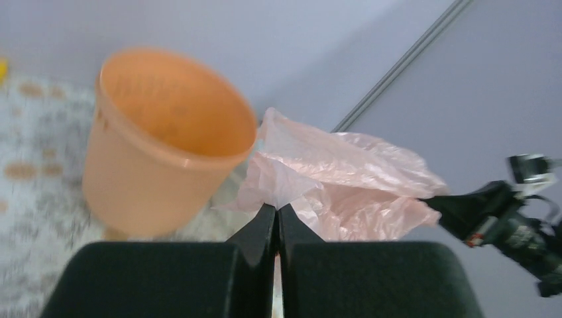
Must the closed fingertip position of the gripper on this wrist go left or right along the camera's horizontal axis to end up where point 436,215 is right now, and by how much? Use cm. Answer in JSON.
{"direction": "right", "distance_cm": 21.9}

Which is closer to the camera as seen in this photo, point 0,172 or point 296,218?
point 296,218

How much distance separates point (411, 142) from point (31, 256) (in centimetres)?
94.9

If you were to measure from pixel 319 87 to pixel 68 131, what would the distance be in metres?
0.673

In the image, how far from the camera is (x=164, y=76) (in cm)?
49.9

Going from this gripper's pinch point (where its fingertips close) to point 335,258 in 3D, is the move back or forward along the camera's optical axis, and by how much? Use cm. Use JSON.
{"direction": "back", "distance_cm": 11.6}

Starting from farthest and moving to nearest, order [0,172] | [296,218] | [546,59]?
[546,59] → [0,172] → [296,218]

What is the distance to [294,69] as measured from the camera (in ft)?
2.686

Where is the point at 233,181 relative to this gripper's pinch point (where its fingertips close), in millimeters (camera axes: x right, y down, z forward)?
(-98, 20, 436)

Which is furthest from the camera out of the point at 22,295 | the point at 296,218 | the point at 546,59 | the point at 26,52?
the point at 546,59

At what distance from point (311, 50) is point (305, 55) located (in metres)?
0.021

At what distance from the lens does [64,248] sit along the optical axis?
0.424m

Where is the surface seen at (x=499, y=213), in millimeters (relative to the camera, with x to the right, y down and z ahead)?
(291, 69, 377)

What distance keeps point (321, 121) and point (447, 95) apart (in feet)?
1.362

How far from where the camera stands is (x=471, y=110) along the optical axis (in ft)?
2.615

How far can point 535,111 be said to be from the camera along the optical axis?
0.695m

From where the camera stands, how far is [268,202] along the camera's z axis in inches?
5.24

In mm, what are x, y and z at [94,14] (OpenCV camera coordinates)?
(-355, -280, 532)

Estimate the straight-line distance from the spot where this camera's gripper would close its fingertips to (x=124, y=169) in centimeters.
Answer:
29.8

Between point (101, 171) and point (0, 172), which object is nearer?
point (101, 171)

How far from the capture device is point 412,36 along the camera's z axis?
2.894ft

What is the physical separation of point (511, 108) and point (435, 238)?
15.92 inches

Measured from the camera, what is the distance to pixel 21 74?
1.870ft

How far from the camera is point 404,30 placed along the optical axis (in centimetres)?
85.2

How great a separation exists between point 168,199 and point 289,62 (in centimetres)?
53.7

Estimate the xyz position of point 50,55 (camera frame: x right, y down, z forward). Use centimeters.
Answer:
(-46.3, -21.3, 56.1)

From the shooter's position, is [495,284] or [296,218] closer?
[296,218]
